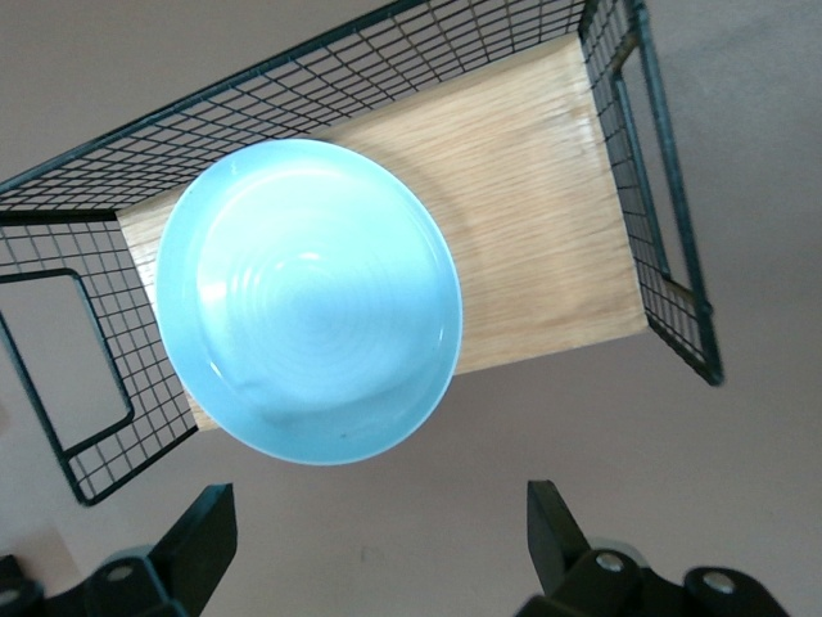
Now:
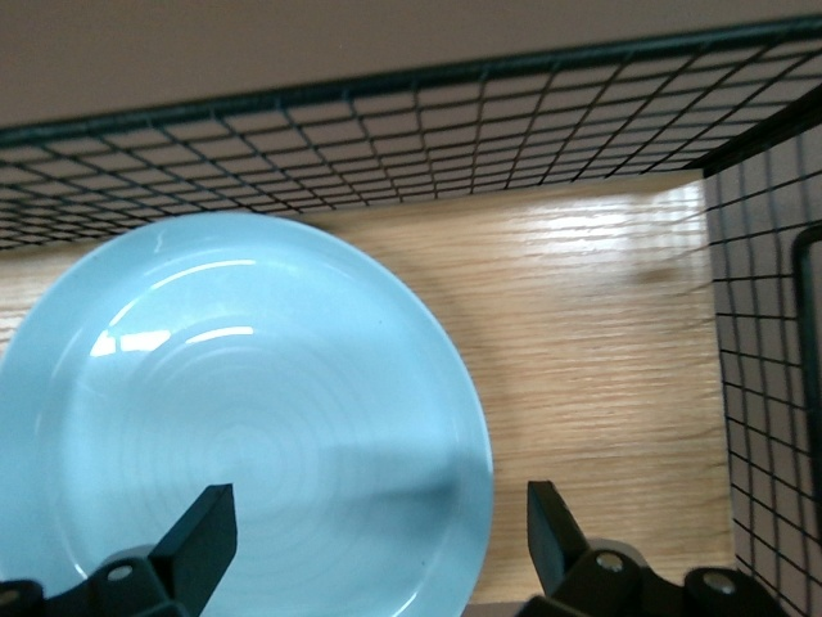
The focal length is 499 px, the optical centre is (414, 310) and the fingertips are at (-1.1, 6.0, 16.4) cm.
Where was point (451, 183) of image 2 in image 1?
[395, 88]
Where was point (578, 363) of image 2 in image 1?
[511, 194]
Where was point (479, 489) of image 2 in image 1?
[453, 297]
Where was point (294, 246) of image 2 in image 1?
[311, 156]
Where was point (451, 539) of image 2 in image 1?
[444, 331]
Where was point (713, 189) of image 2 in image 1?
[584, 44]
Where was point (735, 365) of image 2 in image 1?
[620, 173]
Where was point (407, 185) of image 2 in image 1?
[366, 97]
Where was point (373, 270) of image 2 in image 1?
[361, 162]
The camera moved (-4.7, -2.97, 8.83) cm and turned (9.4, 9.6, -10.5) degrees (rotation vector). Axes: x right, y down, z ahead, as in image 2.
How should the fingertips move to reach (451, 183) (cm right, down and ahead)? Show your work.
In image 1: (395, 88)
Lens distortion: small
Corrected for the turn = (395, 88) rotated by (-9.4, -9.6, 10.5) degrees = (346, 170)
Shift in x = 346 − 451 = -105 px
Pixels from centre = 346 − 414 = -68 px
Depth = (focal length × move right − pixels from centre × move ahead) / shift = (499 × (-4.7) − (-68) × 8.83) / (-105) = (-2345.3 − (-600.44)) / (-105) = -1744.86 / (-105) = 16.6 cm
Right of the camera = (x − centre x) × depth / focal length = (451 − 414) × 16.6 / 499 = 1.2 cm
Down from the camera = (y − centre y) × depth / focal length = (183 − 310) × 16.6 / 499 = -4.2 cm
From the fingertips = (right, down, depth) − fingertips = (1.2, -4.2, 16.6) − (-1.1, 6.0, 16.4) = (2.3, -10.2, 0.2) cm
Is that point where the fingertips would close? no
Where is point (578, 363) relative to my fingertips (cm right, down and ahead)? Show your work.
In image 1: (511, 194)
Lens distortion: small
Corrected for the turn = (511, 194) rotated by (-9.4, -9.6, 10.5) degrees = (437, 290)
Shift in x = 437 − 578 = -141 px
Pixels from centre = 437 − 414 = 23 px
Depth = (focal length × move right − pixels from centre × move ahead) / shift = (499 × (-4.7) − 23 × 8.83) / (-141) = (-2345.3 − 203.09) / (-141) = -2548.39 / (-141) = 18.1 cm
Right of the camera = (x − centre x) × depth / focal length = (578 − 414) × 18.1 / 499 = 5.9 cm
Down from the camera = (y − centre y) × depth / focal length = (363 − 310) × 18.1 / 499 = 1.9 cm
From the fingertips = (right, down, depth) − fingertips = (5.9, 1.9, 18.1) − (-1.1, 6.0, 16.4) = (7.0, -4.1, 1.7) cm
Is that point where the fingertips would close? no
